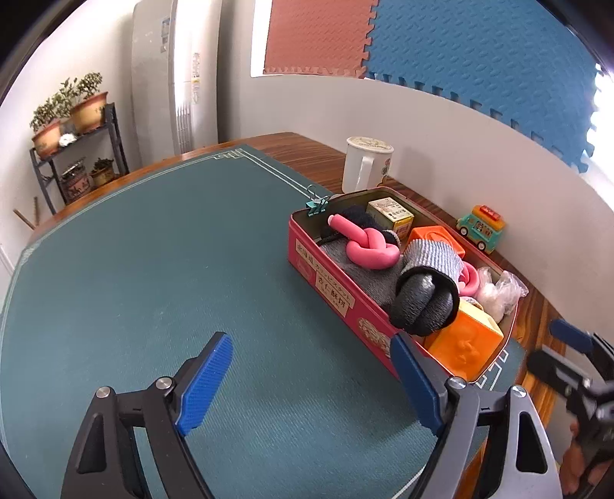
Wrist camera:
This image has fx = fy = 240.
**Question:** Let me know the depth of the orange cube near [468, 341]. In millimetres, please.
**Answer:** 152

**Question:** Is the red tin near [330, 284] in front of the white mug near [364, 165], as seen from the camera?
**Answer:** yes

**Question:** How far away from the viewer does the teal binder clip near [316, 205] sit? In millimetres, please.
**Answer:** 263

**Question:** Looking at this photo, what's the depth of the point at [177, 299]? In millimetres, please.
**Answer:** 232

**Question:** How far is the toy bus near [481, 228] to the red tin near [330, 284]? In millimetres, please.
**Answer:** 310

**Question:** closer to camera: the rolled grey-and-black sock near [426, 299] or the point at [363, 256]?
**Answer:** rolled grey-and-black sock near [426, 299]

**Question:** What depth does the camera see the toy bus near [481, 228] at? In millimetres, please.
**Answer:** 327

